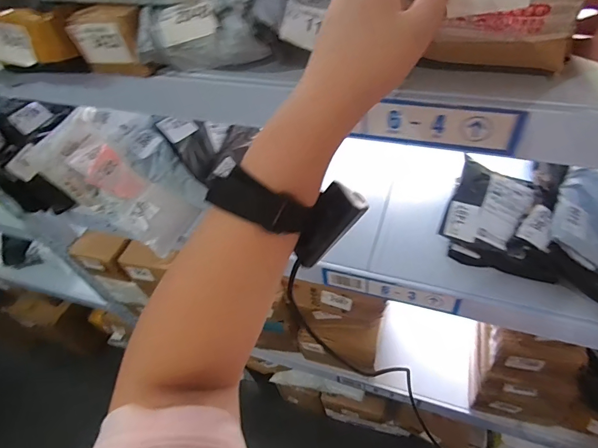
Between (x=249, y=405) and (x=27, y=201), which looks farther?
(x=249, y=405)

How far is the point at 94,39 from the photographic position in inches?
15.61

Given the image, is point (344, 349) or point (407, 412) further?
point (407, 412)

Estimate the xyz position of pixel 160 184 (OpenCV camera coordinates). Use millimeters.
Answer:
(-232, -68, 651)

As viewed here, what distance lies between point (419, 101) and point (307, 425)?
1.662m

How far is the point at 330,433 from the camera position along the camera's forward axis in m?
1.651

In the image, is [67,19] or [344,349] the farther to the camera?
[344,349]

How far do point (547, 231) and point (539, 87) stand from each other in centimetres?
25.0

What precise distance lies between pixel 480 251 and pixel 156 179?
52.2 centimetres

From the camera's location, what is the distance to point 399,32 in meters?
0.235

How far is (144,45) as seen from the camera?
1.275 feet

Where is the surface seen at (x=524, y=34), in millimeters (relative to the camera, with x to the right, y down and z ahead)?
(173, -145, 281)

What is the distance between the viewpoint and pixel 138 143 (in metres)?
0.631

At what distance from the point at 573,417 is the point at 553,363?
0.778 ft

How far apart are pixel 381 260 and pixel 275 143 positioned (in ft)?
1.209

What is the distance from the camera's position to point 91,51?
0.409m

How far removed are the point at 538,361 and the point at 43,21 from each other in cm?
86.9

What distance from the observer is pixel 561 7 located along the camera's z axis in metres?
0.270

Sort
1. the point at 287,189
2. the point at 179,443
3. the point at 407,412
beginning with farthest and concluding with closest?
the point at 407,412 > the point at 287,189 > the point at 179,443

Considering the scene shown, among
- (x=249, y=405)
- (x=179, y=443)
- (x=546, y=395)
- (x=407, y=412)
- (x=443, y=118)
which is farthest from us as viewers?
(x=249, y=405)

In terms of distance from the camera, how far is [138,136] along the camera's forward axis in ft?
2.104

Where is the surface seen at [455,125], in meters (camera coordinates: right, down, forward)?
(0.139, -0.088, 0.329)

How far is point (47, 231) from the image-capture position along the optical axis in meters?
0.891
